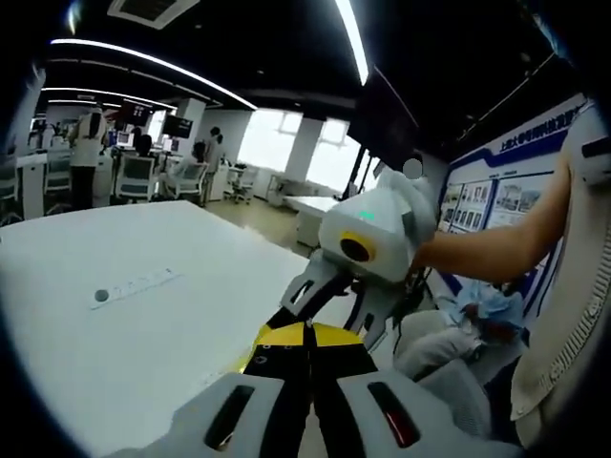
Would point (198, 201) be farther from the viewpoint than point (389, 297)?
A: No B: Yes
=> B
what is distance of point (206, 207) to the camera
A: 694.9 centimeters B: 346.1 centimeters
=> B
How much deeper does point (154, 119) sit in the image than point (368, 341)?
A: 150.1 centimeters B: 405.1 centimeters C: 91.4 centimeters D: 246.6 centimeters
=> B
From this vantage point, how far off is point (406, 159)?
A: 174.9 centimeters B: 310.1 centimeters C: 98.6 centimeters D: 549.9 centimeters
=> C
